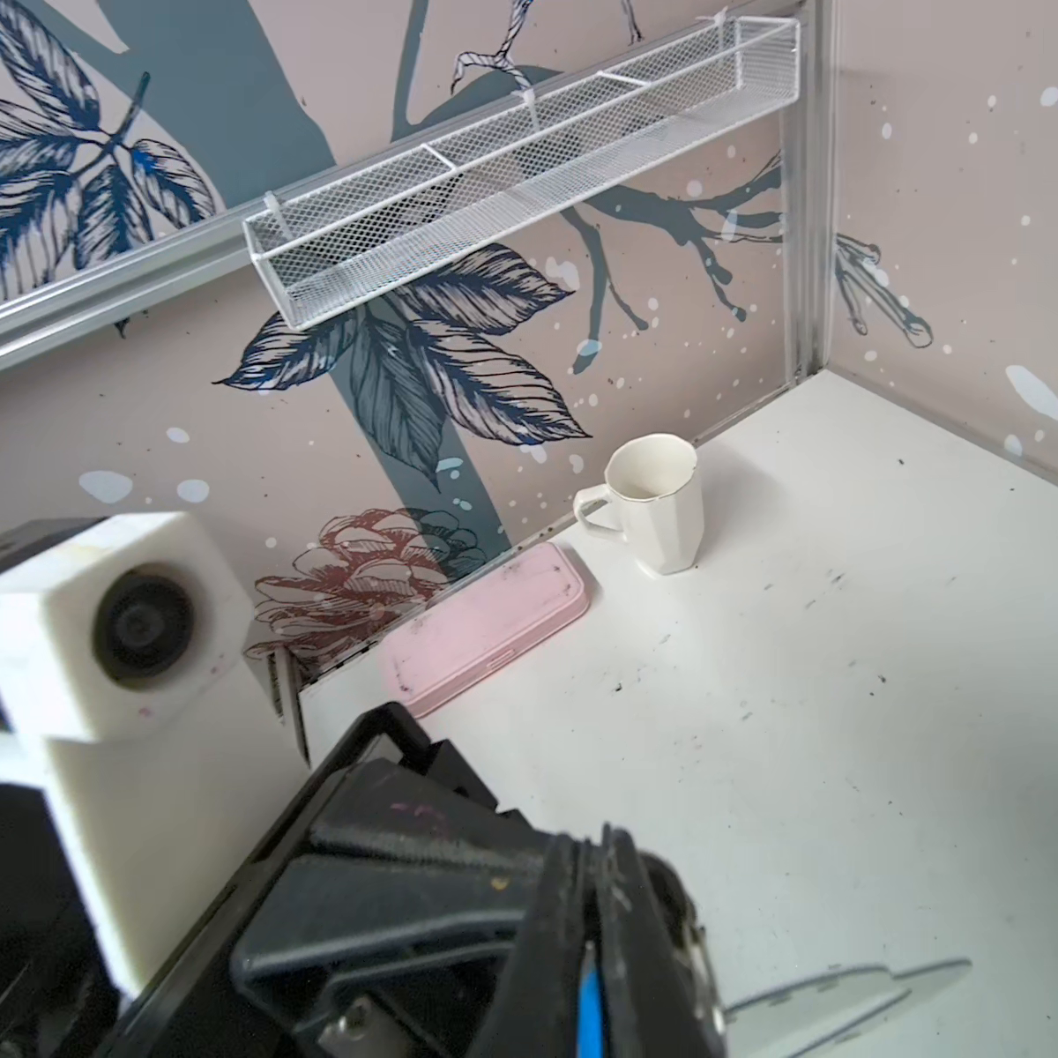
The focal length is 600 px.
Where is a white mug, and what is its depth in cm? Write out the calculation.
Location: (666, 460)
Endpoints: (626, 543), (686, 441)
Size in the image = √((686 − 626)² + (543 − 441)²) = 118 px
True size ≈ 10.4 cm
Depth = focal length × true size ÷ size in the image = 600 × 10.4 ÷ 118 = 52.9 cm
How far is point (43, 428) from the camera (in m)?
0.461
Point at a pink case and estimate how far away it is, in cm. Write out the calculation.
Location: (448, 648)
Endpoints: (390, 685), (574, 567)
Size in the image = √((574 − 390)² + (685 − 567)²) = 219 px
True size ≈ 20.0 cm
Depth = focal length × true size ÷ size in the image = 600 × 20.0 ÷ 219 = 54.8 cm
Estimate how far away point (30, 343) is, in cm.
40.3
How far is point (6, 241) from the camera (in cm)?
40.1
